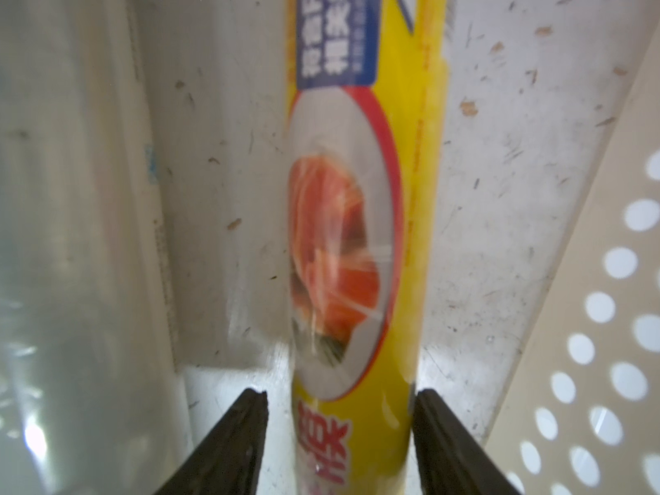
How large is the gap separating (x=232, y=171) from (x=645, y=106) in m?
0.131

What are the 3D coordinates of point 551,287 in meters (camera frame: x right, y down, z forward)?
(0.087, 0.014, 0.104)

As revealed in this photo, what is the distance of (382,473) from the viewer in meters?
0.077

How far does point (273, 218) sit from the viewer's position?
96mm

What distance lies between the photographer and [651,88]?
0.081m

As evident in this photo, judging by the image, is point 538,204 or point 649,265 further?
point 538,204

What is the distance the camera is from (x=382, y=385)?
0.069 m

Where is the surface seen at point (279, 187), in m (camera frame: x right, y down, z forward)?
(-0.017, -0.019, 0.093)

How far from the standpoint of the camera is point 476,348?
0.114 m

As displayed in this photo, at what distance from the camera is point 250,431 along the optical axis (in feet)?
0.254

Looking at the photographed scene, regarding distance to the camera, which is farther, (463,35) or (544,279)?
(544,279)

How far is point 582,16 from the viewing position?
8.7 centimetres

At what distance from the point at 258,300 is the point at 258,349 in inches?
0.75

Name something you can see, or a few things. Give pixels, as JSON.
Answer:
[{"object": "yellow roll", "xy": [426, 214]}]

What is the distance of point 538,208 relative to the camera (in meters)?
0.101

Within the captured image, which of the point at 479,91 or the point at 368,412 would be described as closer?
the point at 368,412

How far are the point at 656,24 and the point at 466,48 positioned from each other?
0.213 feet

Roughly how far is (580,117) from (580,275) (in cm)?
5.2
